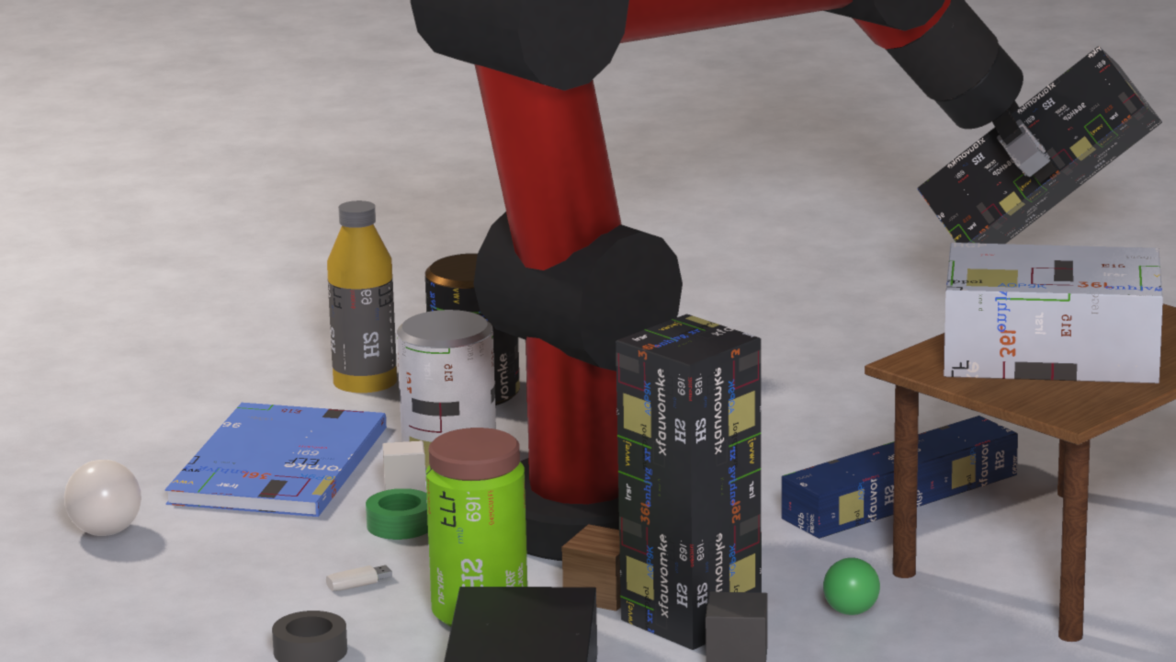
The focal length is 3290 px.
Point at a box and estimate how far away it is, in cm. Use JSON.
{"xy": [687, 473], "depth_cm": 220.5}
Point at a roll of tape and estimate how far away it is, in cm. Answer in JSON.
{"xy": [310, 637], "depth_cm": 223.9}
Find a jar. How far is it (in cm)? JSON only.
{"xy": [474, 515], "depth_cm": 224.7}
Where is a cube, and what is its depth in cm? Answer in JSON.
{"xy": [594, 564], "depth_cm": 230.6}
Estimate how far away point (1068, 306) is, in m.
2.24
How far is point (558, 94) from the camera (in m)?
2.27
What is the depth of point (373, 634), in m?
2.28
